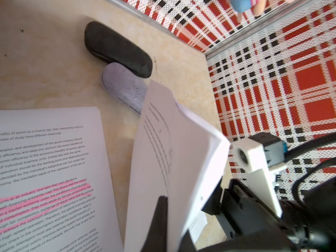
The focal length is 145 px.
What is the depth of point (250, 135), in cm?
67.4
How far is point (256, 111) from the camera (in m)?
0.65
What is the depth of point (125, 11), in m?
0.40
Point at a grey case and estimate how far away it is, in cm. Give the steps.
Position in the image: (124, 89)
Edges: (117, 98), (133, 73)
Span in pixels = sqrt((133 - 117)**2 + (98 - 73)**2) = 30 px
Physical span ~ 6.0 cm
Distance = focal length * physical span / span in pixels = 145 * 6.0 / 30 = 29.0 cm
